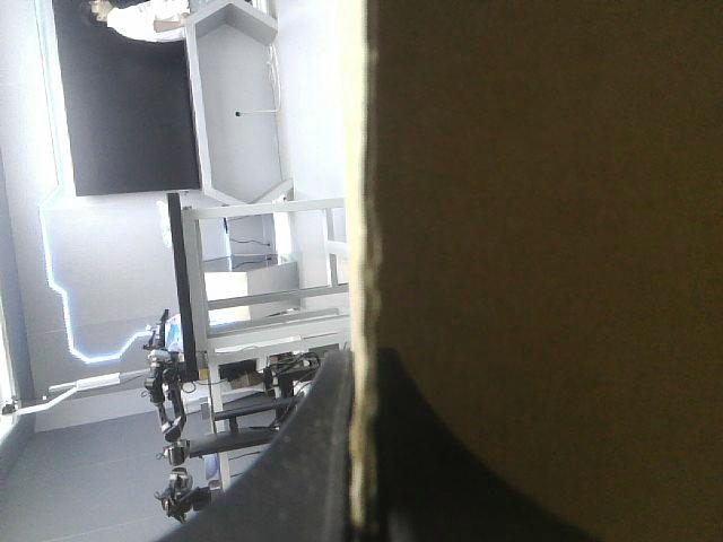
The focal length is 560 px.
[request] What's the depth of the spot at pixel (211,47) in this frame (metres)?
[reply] ~5.09 m
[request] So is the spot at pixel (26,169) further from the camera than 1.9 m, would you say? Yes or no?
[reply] yes
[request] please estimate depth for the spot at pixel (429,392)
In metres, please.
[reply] ~0.12 m
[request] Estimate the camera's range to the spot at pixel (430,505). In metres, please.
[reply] ~0.06 m
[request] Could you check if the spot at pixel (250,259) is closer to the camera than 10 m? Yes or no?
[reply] yes
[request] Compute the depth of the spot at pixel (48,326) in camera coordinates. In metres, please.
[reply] ~4.50 m
